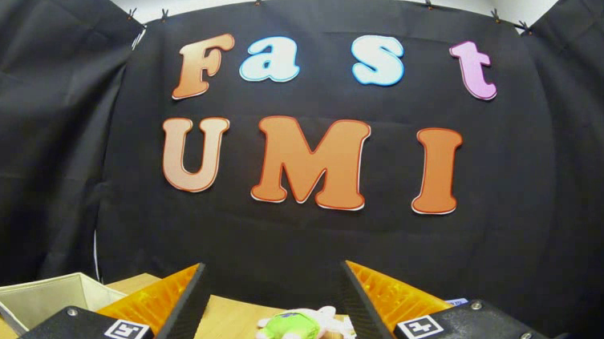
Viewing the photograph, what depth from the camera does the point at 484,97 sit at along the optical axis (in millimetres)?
774

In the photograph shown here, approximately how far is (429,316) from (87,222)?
1.203 metres

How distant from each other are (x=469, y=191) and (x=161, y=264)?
3.792 feet

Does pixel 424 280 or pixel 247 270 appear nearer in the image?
pixel 424 280

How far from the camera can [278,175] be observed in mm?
851

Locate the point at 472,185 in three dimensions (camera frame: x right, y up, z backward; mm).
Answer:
(563, -67, -737)

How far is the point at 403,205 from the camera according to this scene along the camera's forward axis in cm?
76.8

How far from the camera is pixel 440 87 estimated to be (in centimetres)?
81.0

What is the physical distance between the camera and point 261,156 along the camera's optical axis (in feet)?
2.868

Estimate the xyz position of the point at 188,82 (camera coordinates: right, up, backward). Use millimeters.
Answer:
(-482, 425, -994)

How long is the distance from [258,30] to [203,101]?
0.444 m

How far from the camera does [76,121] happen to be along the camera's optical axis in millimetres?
784

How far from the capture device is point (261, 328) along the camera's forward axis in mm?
543

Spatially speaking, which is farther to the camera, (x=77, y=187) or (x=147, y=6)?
(x=147, y=6)

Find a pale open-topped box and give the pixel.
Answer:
[46, 303]

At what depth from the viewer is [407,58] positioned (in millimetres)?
851

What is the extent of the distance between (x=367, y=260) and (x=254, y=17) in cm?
122.7
